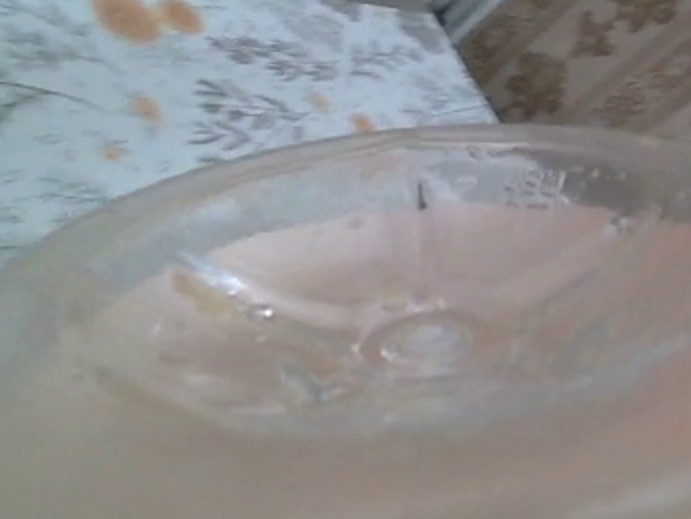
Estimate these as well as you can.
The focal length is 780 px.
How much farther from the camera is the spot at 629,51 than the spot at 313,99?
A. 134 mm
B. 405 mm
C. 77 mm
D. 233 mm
A

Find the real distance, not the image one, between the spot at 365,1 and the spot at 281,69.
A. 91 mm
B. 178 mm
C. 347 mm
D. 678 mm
B

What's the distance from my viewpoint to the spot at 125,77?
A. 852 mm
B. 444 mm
B

